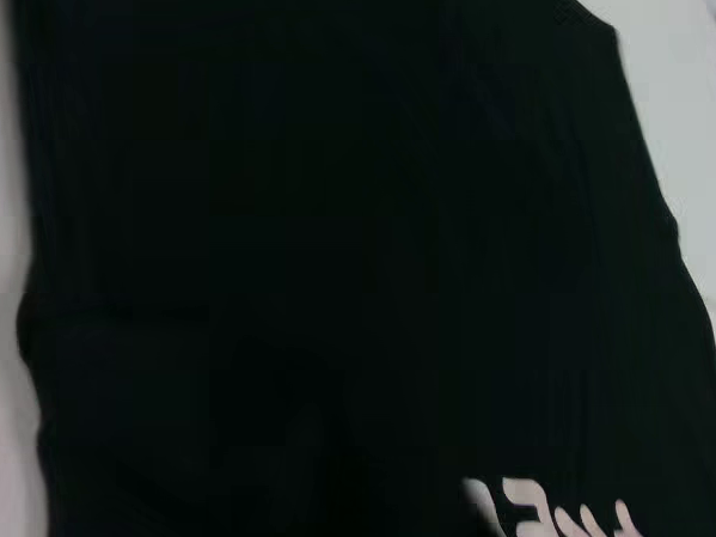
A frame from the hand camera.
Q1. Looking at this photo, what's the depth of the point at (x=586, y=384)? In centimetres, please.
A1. Roughly 40.1 centimetres

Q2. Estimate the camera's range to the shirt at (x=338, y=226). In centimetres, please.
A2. Roughly 31.2 centimetres

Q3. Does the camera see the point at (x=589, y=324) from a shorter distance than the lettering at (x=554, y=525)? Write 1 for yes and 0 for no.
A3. 0

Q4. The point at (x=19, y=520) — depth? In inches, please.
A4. Roughly 7.3 inches

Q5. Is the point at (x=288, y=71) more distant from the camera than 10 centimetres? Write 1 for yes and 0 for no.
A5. 1

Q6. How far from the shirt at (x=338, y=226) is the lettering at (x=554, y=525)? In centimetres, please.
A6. Roughly 16.5 centimetres

